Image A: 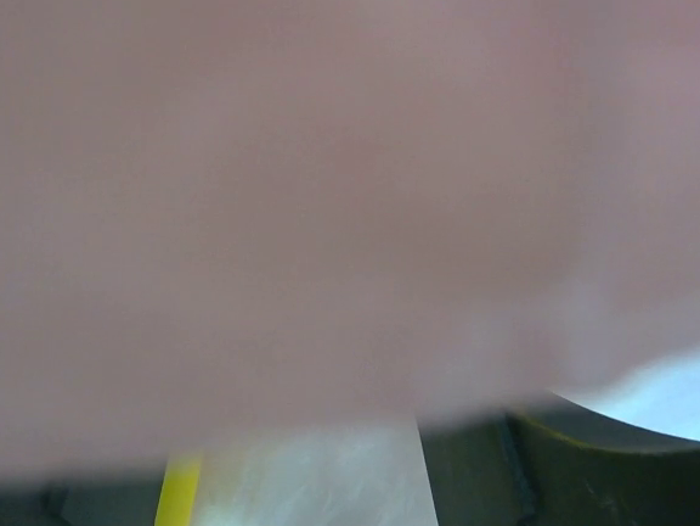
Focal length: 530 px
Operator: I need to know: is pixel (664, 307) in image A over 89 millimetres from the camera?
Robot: yes
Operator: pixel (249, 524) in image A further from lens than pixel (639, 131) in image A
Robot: no
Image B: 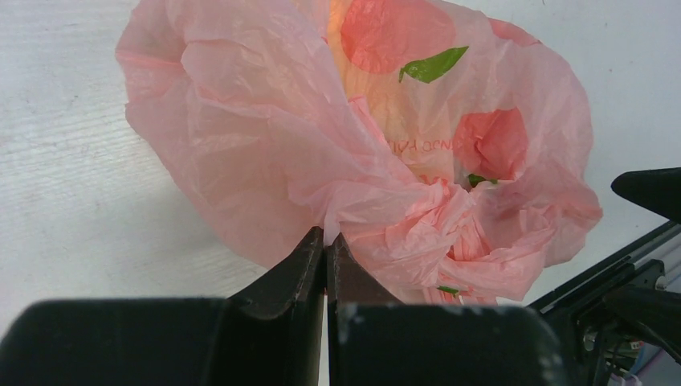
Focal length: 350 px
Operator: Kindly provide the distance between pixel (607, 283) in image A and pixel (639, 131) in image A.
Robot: 56 millimetres
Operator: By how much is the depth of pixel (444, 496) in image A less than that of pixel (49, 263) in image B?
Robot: 89 millimetres
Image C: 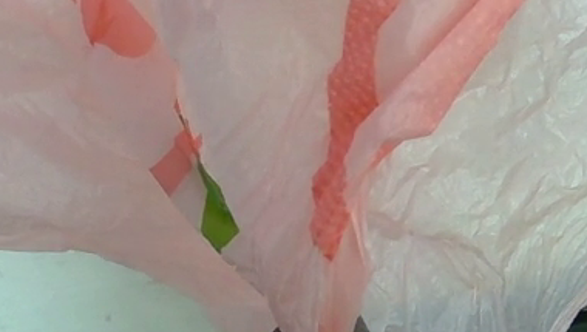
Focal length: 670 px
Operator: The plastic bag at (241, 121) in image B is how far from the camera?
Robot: 156 millimetres
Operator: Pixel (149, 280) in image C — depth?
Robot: 281 millimetres
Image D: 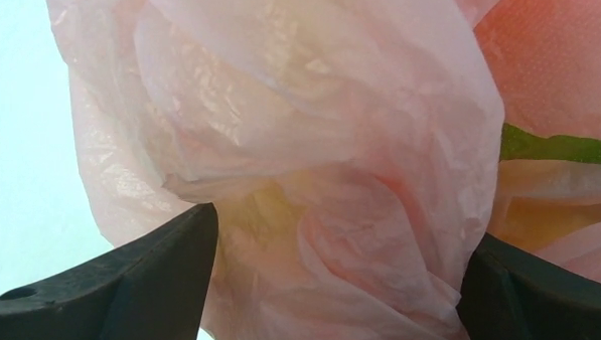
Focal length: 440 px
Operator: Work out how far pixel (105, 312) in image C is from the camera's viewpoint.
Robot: 278 millimetres
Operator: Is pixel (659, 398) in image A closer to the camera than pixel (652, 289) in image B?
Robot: yes
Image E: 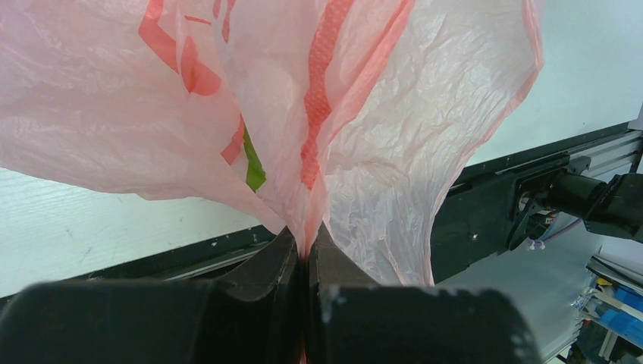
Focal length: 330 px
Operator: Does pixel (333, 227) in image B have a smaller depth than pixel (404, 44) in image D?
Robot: no
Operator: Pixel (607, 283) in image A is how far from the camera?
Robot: 198 millimetres
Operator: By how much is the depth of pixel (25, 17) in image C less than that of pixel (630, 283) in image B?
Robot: 214 millimetres
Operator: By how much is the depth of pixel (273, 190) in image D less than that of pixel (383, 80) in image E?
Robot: 180 millimetres
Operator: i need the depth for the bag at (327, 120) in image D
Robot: 96 millimetres
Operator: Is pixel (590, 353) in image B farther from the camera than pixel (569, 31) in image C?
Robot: yes
